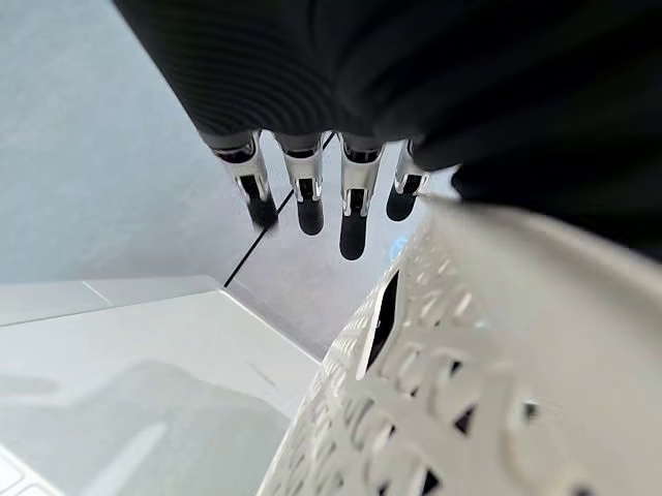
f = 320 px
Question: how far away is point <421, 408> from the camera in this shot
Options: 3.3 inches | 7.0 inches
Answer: 3.3 inches

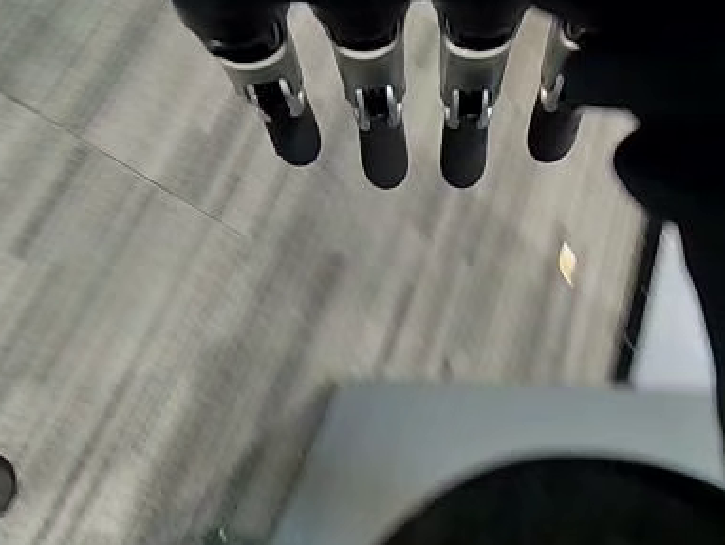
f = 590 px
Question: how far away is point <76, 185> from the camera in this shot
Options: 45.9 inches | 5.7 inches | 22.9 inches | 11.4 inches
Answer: 22.9 inches

